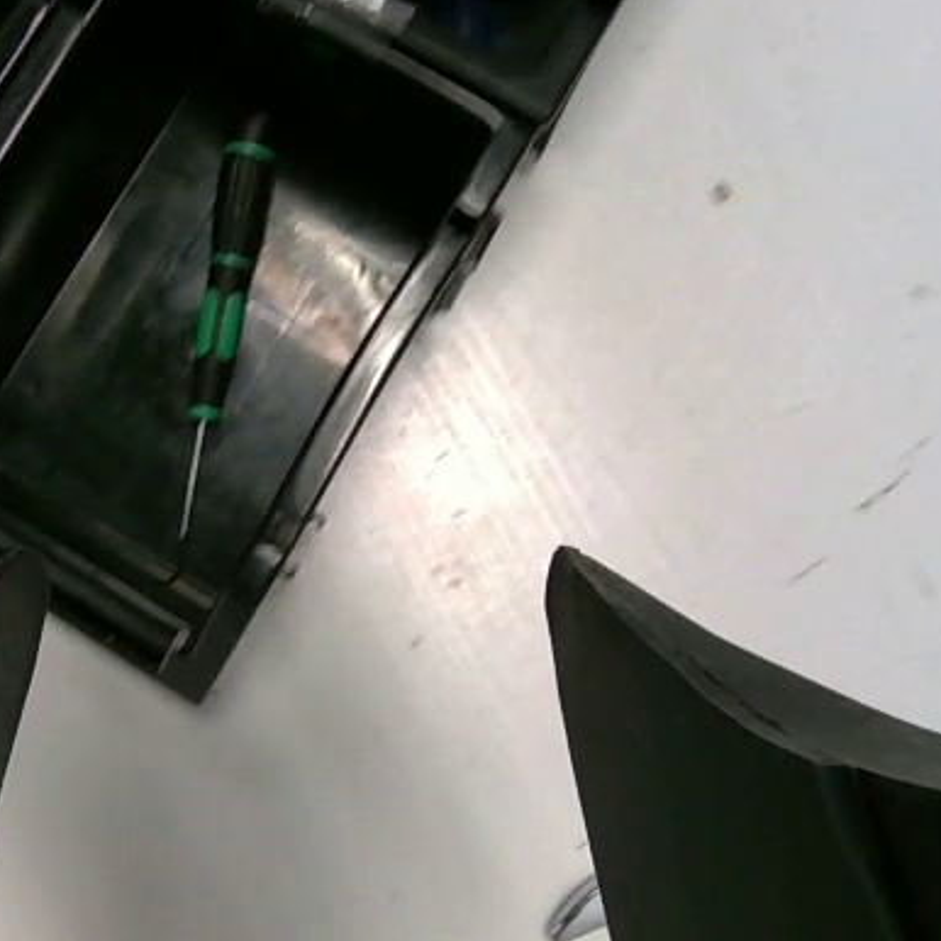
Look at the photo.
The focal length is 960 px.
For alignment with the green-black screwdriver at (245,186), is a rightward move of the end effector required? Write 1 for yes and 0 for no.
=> 0
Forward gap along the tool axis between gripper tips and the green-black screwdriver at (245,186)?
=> 17.8 centimetres.
